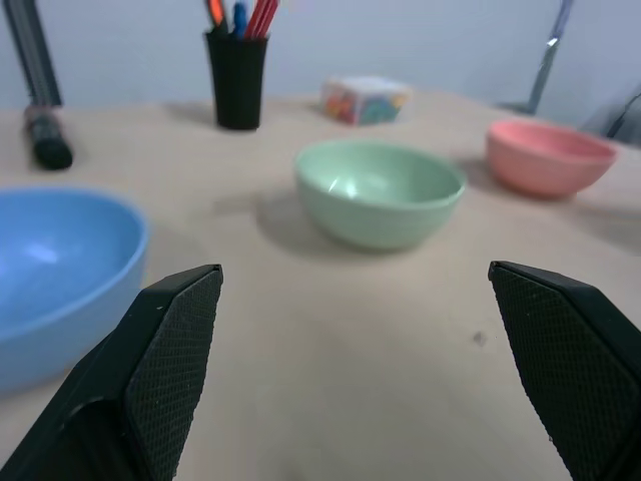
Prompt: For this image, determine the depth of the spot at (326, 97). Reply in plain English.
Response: 66.7 centimeters.

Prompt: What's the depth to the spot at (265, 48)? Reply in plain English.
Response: About 50.8 centimeters.

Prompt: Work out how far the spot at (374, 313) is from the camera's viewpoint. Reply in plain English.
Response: Its depth is about 25.2 centimeters.

